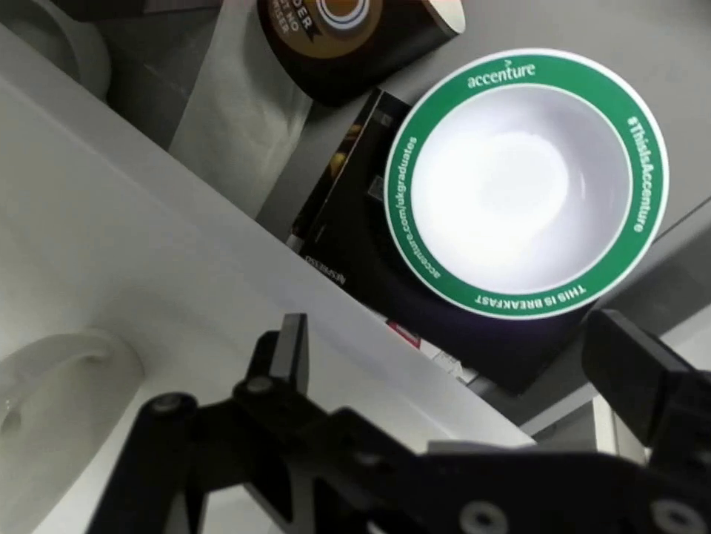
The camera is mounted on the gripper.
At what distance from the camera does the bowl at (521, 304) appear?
0.339 m or so.
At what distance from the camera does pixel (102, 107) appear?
0.252 m or so.
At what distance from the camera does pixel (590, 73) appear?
0.287 m or so.
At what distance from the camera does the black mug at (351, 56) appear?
0.282 m or so.
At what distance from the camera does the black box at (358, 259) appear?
0.404 m or so.
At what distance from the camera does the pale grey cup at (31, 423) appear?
0.218 m or so.
